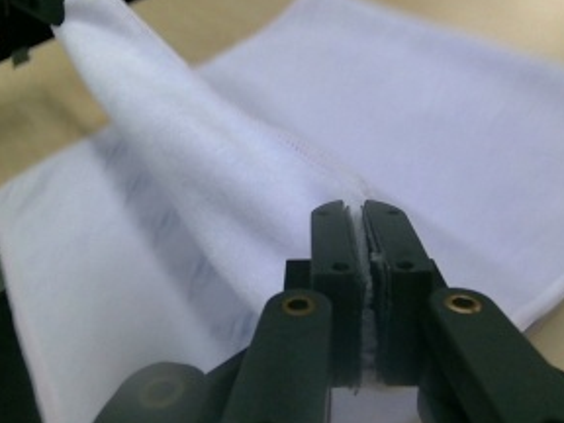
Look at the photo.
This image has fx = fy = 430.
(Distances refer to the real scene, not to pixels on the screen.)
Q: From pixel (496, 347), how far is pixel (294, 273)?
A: Roughly 4.3 centimeters
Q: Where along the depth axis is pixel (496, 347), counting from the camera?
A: Roughly 5.8 centimeters
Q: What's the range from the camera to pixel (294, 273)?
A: Roughly 9.1 centimeters
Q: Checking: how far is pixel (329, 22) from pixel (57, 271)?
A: Roughly 33.3 centimeters
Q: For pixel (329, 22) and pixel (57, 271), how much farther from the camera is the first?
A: Roughly 13.8 centimeters
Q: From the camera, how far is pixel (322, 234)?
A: Roughly 9.6 centimeters
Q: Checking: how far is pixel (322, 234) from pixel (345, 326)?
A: Roughly 2.3 centimeters
